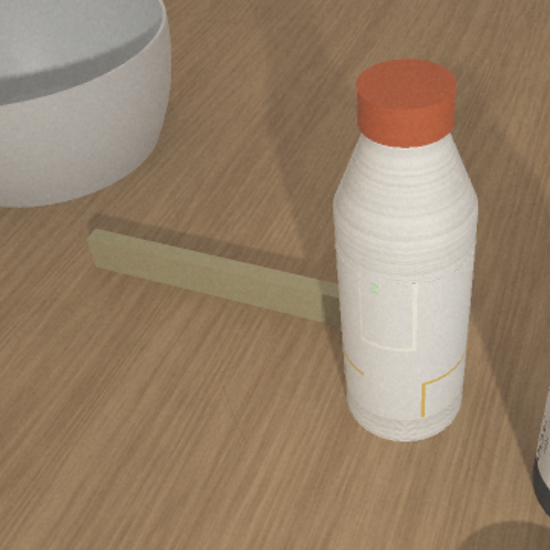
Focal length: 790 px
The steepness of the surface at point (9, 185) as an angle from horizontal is 70°.
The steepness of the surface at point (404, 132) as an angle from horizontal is 90°.
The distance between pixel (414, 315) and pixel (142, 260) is 7 inches.
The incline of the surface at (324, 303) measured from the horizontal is 89°.
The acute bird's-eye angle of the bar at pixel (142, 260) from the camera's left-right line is 25°.
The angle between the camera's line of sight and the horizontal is 42°.
